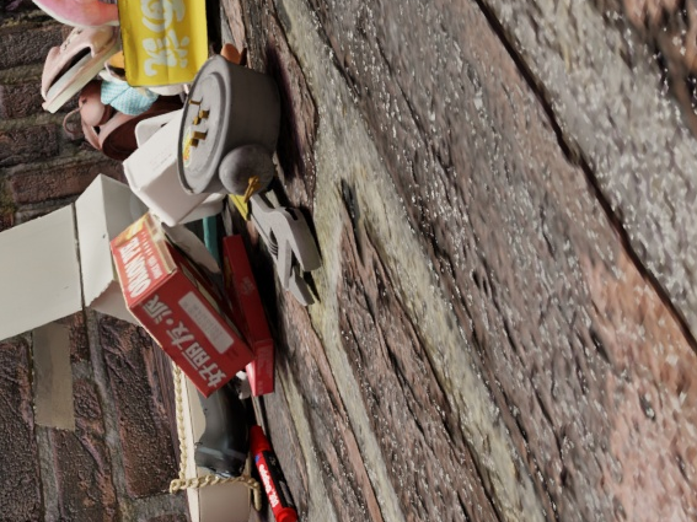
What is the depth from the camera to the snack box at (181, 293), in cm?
107.8
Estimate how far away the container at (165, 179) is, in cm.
123.2
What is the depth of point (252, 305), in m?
1.085
